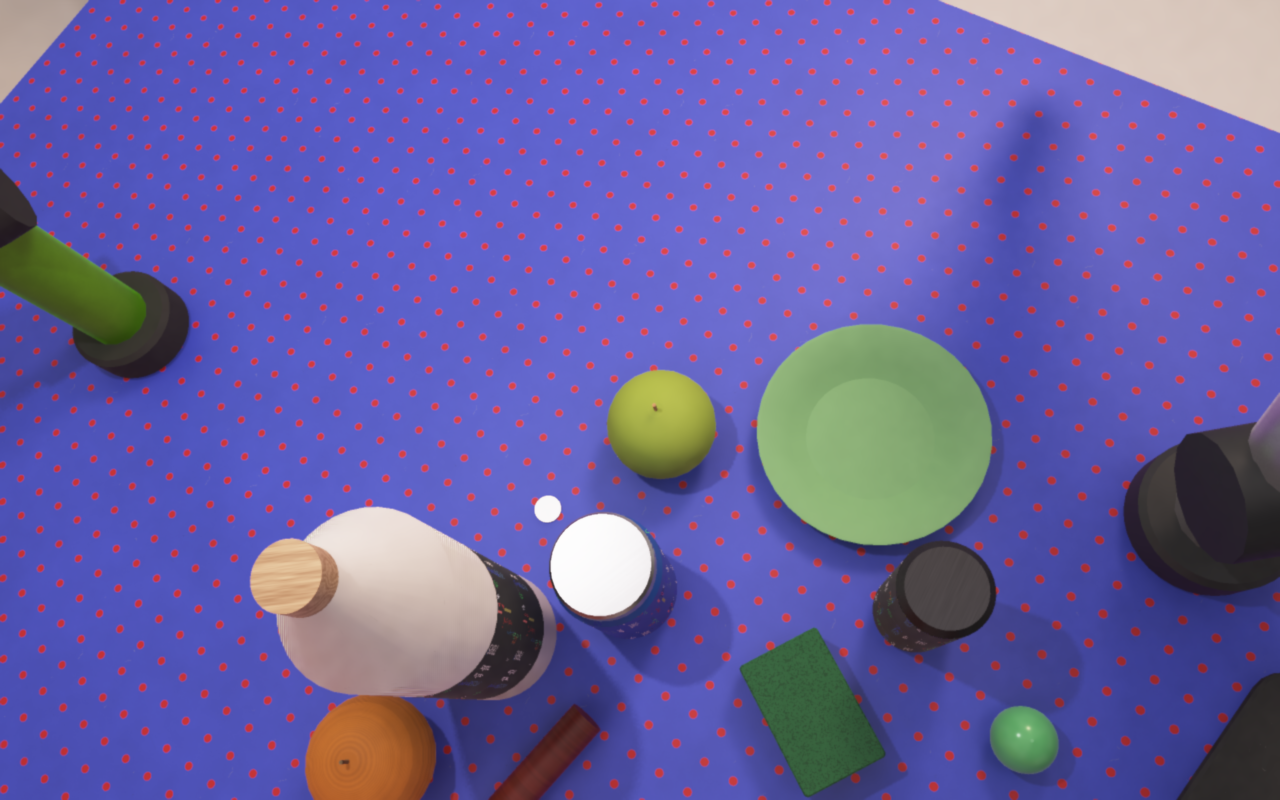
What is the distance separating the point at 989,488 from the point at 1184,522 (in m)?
0.119

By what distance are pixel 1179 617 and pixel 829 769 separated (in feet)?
0.828

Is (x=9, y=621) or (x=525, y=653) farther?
(x=9, y=621)

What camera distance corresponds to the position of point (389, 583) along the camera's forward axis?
0.422 m

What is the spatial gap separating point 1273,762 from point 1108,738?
9.2 cm

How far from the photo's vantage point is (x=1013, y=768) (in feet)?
1.919

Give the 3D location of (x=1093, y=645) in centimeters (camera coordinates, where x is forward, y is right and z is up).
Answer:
(62.4, 29.6, -16.0)

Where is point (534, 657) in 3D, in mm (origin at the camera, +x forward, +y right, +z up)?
(620, -68, -167)

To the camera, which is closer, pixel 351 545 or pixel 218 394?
pixel 351 545

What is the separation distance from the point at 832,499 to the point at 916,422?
83 mm

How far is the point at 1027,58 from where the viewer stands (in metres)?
0.763

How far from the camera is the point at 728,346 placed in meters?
0.720

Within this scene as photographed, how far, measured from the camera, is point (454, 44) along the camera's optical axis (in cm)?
83.9

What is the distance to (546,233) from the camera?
2.526 feet

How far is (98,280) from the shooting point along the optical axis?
0.701 meters

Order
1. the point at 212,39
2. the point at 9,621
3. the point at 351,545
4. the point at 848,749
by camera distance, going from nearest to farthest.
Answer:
the point at 351,545 → the point at 848,749 → the point at 9,621 → the point at 212,39

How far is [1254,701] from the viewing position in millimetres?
594
